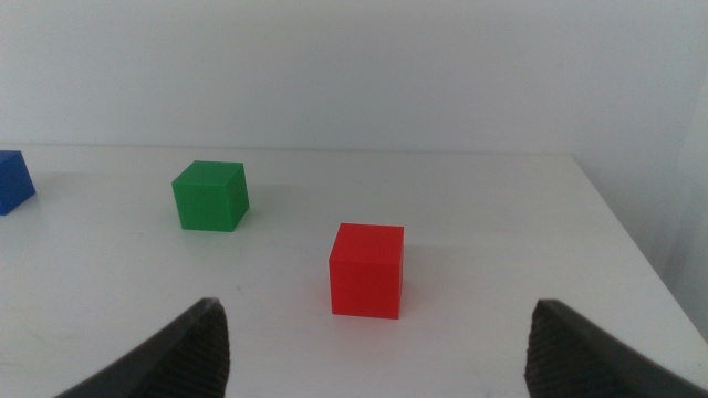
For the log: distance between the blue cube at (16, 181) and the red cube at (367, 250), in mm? Approximately 400 mm
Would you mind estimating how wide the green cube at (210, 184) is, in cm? Approximately 6.8 cm
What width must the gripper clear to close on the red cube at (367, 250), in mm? Approximately 52 mm
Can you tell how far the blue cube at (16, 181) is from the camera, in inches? Approximately 20.5 in
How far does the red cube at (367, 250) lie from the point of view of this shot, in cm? Approximately 35.8 cm
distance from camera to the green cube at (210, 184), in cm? Approximately 45.7 cm
